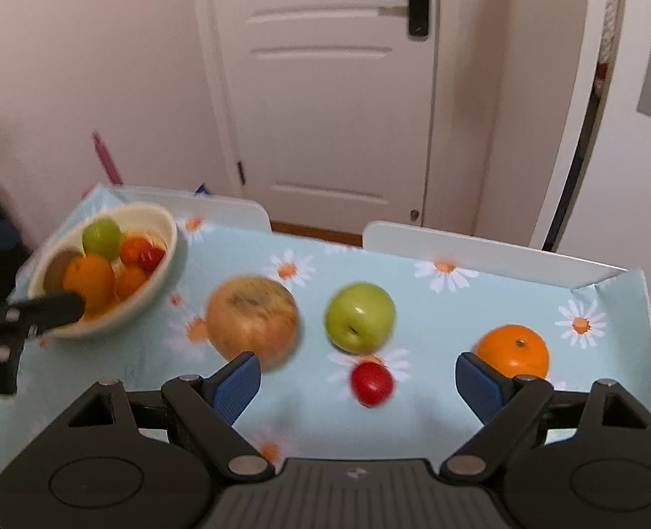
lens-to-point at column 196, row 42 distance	1.114 m
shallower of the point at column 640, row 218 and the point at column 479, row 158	the point at column 640, row 218
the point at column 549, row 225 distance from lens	0.358 m
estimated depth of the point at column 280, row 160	1.419 m
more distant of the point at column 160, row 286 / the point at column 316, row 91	the point at column 316, row 91
